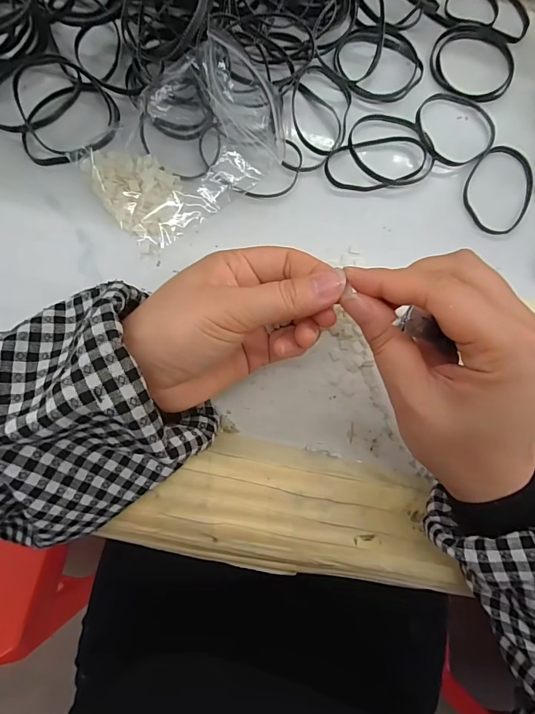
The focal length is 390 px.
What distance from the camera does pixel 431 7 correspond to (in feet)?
0.944

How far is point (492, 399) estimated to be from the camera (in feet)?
0.510

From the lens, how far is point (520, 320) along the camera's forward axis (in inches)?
6.04

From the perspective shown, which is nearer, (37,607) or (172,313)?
(172,313)

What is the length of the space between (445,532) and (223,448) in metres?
0.129

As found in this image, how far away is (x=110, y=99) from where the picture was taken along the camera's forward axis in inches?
10.51

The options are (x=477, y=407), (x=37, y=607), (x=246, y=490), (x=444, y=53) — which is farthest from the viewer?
(x=37, y=607)

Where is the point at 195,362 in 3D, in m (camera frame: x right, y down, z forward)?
(-0.034, 0.003, 0.186)

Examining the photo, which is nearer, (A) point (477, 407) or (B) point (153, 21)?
(A) point (477, 407)

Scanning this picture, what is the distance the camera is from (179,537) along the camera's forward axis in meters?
0.236

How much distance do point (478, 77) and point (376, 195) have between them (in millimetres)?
127

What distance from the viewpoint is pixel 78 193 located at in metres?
0.258

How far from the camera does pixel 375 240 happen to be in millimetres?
272

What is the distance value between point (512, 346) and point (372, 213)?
0.160 metres

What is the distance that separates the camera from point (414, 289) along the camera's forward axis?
163 millimetres

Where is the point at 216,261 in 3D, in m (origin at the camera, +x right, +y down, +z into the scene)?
(-0.027, -0.050, 0.207)

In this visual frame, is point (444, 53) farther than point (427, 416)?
Yes

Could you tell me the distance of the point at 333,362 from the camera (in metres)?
0.258

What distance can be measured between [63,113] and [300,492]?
0.964ft

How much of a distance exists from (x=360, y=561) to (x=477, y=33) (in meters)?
0.391

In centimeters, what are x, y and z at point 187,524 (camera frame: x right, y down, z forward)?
(-4.7, 9.9, 23.4)

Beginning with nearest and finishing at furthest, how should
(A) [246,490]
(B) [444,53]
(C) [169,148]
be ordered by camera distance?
(A) [246,490]
(C) [169,148]
(B) [444,53]

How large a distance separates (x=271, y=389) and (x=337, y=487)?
7.3cm
